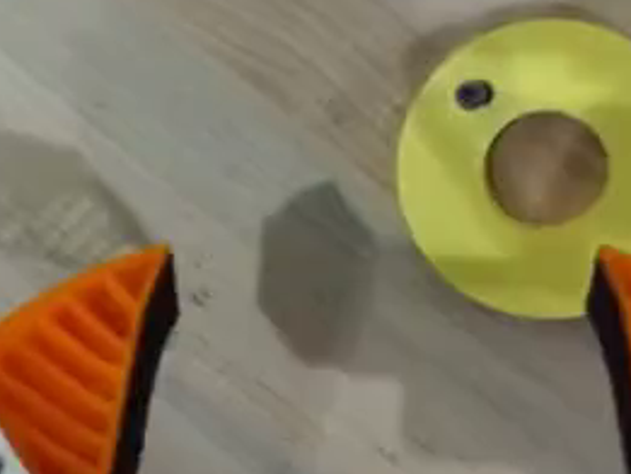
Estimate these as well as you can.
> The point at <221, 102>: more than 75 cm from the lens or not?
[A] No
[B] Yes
[A]
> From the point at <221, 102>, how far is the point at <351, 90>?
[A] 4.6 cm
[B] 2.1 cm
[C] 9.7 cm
[A]
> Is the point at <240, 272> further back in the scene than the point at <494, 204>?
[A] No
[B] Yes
[B]
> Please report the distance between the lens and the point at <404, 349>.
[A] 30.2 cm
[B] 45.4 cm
[A]
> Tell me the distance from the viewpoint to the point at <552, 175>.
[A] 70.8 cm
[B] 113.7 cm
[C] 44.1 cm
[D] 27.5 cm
[D]
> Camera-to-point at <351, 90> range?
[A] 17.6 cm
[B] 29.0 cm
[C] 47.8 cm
[B]
